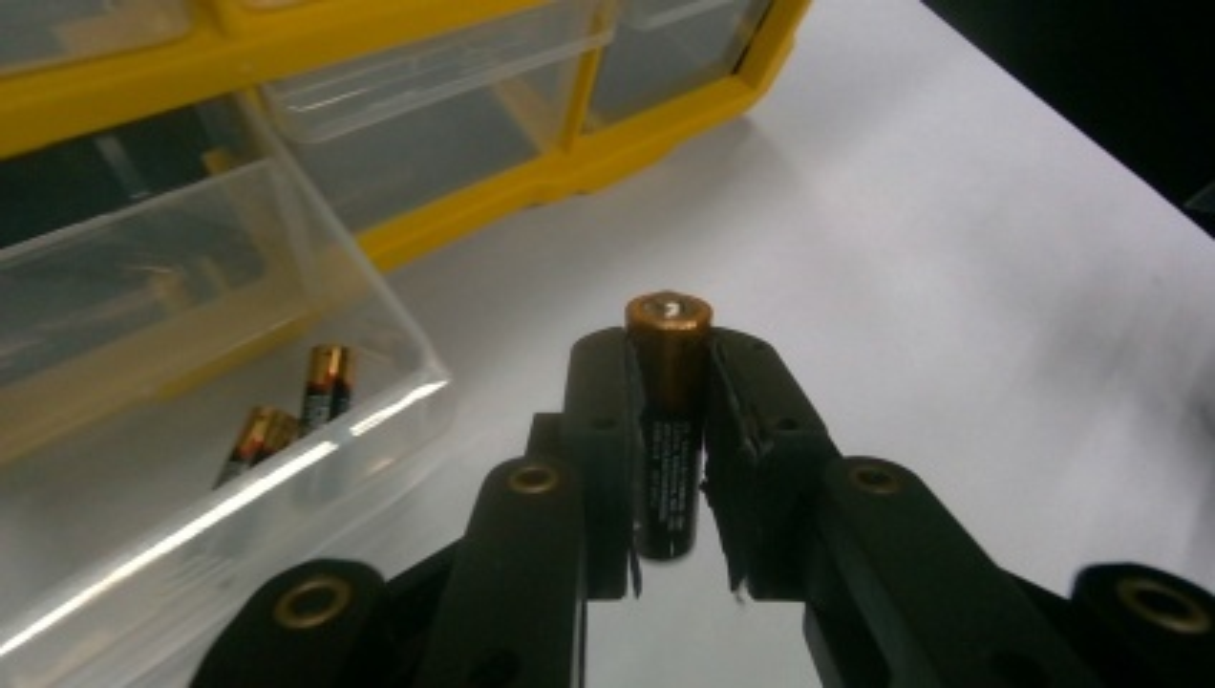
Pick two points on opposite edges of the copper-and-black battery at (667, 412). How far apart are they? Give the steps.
Real size ≈ 4.2 cm
Endpoints: (667, 293), (667, 557)
Apparent size = 557 - 293 = 264 px
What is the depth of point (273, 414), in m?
0.187
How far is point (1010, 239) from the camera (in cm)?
36.6
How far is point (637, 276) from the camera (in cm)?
28.5
